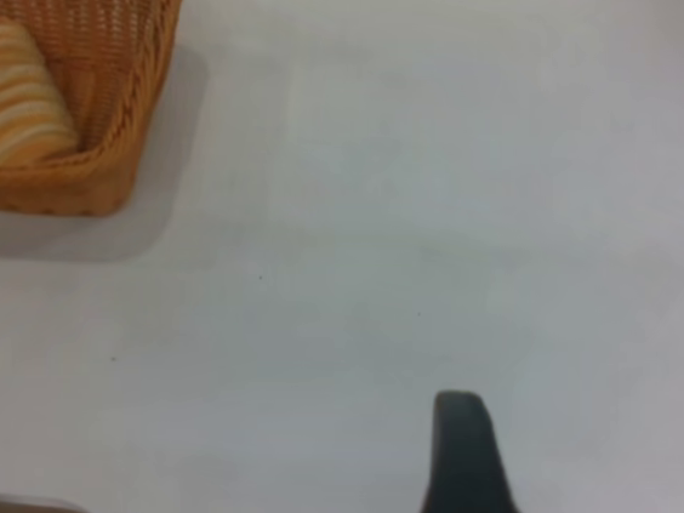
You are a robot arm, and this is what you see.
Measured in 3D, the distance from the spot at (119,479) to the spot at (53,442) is 2 inches.
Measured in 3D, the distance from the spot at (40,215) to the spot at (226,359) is 6 inches.
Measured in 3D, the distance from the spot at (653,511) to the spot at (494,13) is 16 inches.
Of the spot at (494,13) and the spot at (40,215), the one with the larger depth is the spot at (494,13).
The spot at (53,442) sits 16 inches from the camera.
